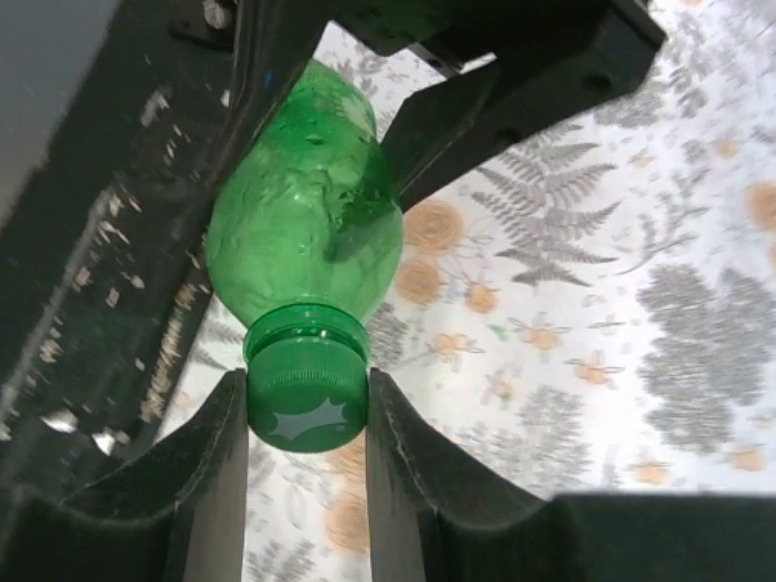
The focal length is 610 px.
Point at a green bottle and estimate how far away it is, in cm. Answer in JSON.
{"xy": [305, 234], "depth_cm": 16.3}
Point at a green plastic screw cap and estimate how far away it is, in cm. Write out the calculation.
Position in the image: (305, 349)
Endpoints: (307, 306), (307, 452)
Apparent size = 452 − 306 = 146 px
Physical size ≈ 3.5 cm
Depth = focal length × physical size ÷ apparent size = 610 × 3.5 ÷ 146 = 14.6 cm
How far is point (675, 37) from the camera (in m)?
0.459
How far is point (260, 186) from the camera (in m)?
0.174
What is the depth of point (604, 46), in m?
0.154
